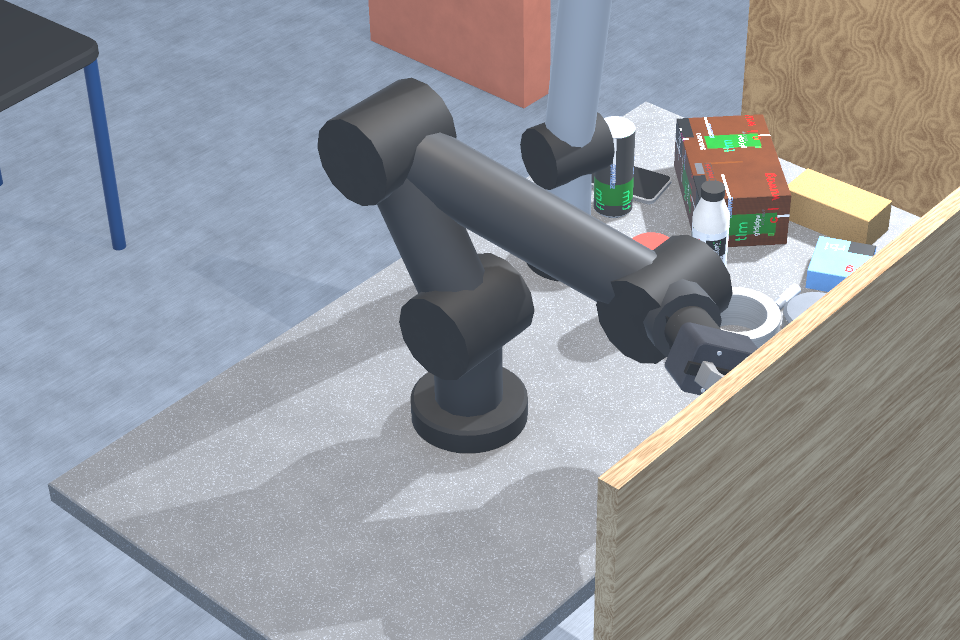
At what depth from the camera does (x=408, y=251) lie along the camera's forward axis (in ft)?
7.02

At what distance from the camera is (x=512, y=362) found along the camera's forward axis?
2.37m

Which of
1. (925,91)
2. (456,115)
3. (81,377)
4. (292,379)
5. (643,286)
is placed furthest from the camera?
(456,115)

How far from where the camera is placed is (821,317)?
1623mm

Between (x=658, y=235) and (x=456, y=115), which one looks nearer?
(x=658, y=235)

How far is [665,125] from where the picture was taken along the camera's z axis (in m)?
2.80

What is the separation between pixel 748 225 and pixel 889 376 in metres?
0.77

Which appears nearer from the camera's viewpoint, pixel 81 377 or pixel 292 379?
pixel 292 379

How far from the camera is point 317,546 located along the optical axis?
2115 mm

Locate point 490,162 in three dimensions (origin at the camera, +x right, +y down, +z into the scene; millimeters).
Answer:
(12, -174, 2124)

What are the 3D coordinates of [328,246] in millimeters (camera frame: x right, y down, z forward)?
(-305, -148, 3871)

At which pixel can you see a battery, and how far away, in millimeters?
(787, 295), 2443 millimeters

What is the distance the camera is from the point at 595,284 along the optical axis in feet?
6.96

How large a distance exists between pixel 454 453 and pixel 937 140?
41.03 inches

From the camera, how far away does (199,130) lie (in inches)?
166.59

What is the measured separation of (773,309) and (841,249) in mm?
187

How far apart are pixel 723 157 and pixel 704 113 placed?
1.70 metres

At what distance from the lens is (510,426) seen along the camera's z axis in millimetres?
2229
